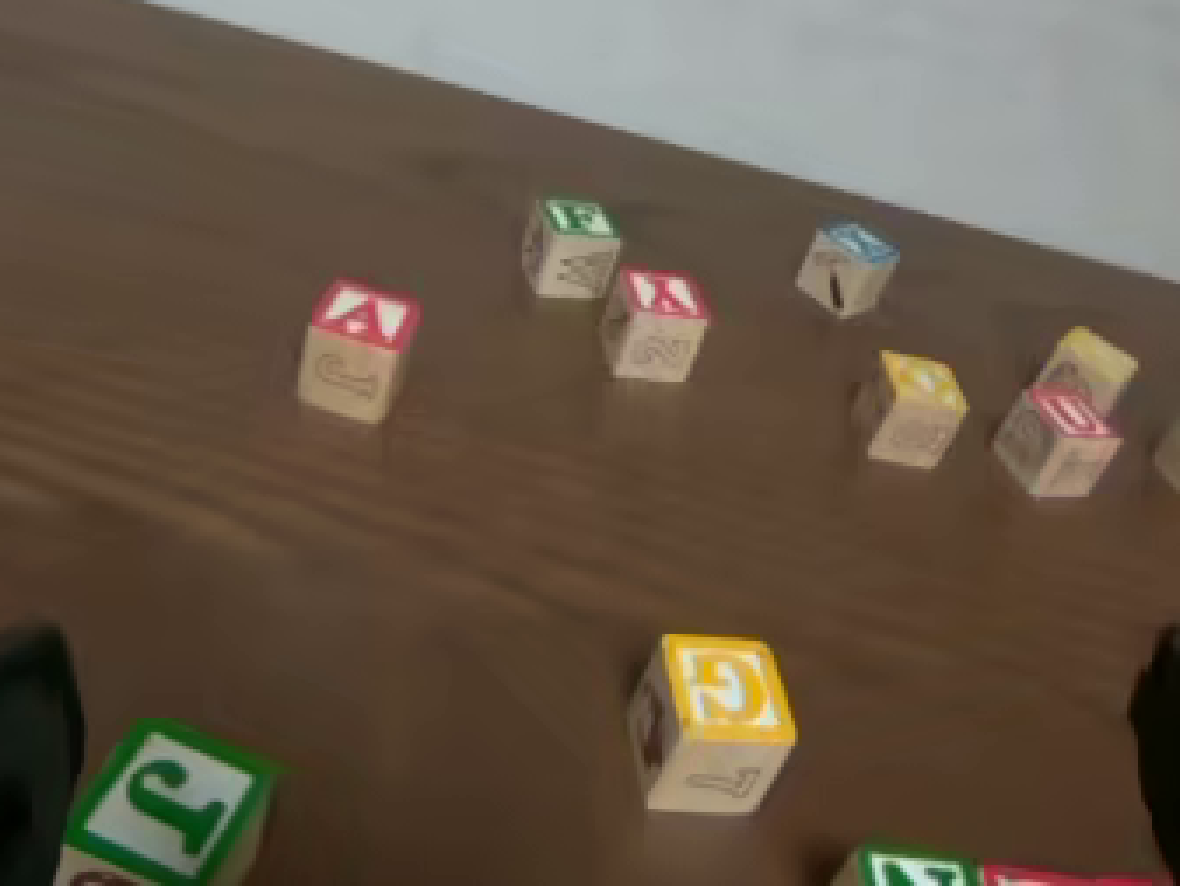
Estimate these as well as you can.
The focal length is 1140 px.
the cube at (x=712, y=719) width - 43 millimeters
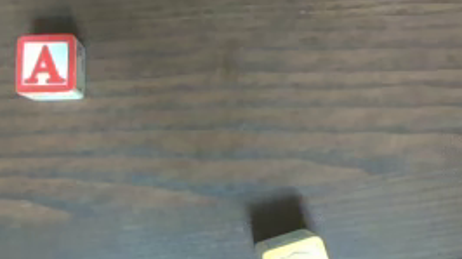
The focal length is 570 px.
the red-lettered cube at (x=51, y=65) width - 34 millimeters
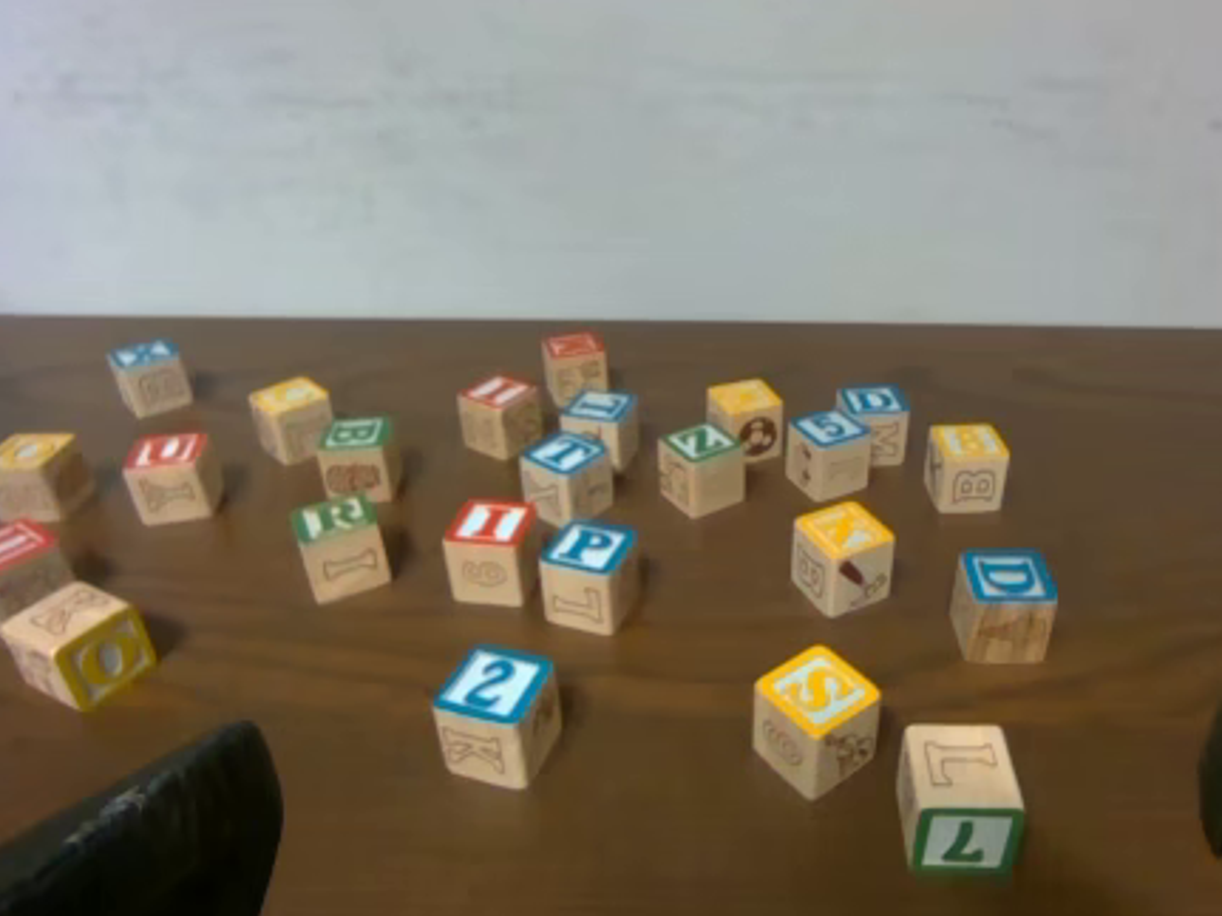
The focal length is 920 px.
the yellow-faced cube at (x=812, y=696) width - 40 millimeters
